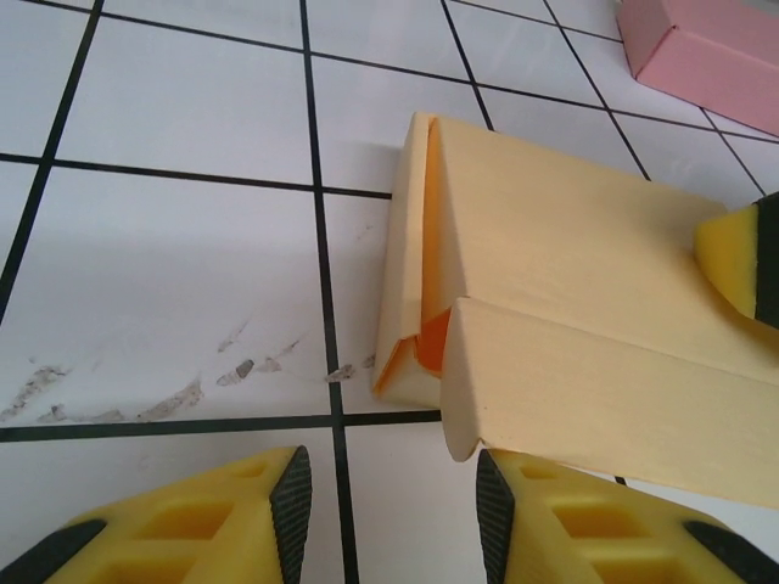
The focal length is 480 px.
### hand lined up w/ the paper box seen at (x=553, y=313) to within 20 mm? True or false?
false

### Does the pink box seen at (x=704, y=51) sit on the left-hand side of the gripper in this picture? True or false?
false

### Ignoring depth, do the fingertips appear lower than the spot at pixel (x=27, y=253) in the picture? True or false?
true

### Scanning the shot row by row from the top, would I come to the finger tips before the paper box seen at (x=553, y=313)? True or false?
false

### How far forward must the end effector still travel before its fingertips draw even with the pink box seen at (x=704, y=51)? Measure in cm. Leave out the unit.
30.5

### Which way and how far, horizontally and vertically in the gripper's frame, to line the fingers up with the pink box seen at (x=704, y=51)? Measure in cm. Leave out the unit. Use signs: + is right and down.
(21.7, -7.6)

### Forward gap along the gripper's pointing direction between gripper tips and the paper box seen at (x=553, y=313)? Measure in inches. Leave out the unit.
1.8

